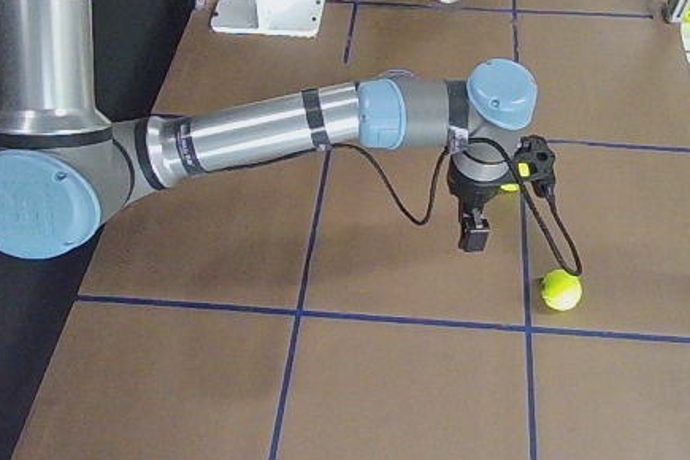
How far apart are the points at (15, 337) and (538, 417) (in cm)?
90.8
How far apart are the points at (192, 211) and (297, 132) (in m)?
0.506
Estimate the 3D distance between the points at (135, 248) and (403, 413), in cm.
57.6
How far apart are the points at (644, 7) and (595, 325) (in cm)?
84.8
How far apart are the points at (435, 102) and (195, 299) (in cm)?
65.6
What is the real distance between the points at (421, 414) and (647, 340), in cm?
40.4
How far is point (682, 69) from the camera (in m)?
1.352
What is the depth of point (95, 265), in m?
1.068
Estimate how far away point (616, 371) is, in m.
0.964
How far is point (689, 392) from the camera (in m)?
0.944
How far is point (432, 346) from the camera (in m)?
0.987
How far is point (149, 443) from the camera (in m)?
0.906
